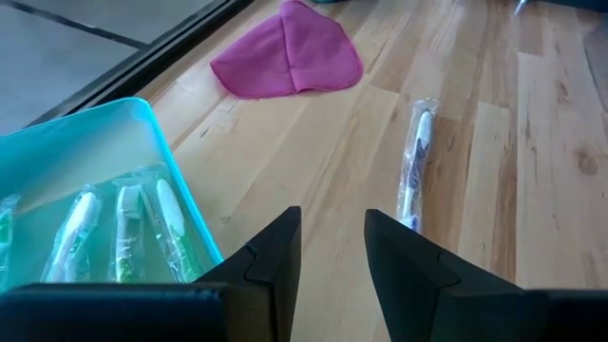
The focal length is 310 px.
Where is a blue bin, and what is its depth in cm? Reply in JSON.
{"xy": [85, 148], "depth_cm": 25.4}
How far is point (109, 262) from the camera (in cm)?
22.3
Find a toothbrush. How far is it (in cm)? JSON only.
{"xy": [129, 209], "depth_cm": 24.3}
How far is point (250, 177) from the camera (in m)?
0.281
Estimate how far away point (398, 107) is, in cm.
34.8
